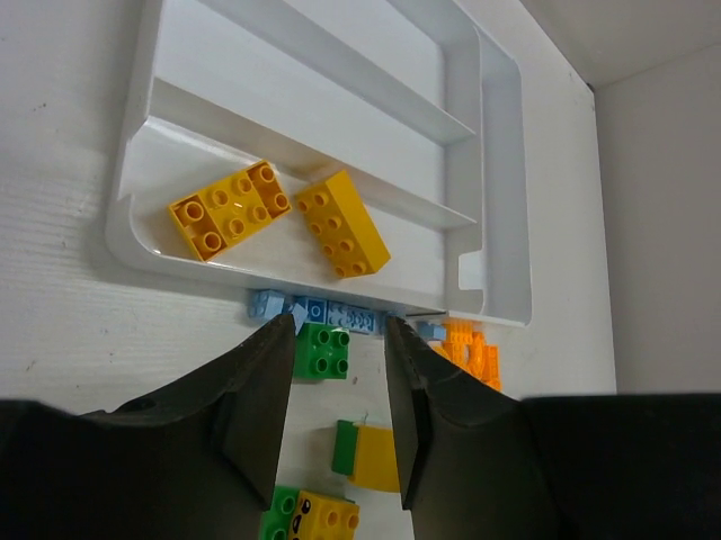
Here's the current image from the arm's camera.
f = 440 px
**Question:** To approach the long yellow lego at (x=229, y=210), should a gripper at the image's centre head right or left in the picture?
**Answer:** left

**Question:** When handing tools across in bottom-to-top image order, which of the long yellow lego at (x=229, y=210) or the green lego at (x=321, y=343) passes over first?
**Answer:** the green lego

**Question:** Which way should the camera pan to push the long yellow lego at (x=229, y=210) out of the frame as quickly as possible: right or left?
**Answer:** right

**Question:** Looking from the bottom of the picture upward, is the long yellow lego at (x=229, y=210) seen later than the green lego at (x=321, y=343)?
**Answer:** yes

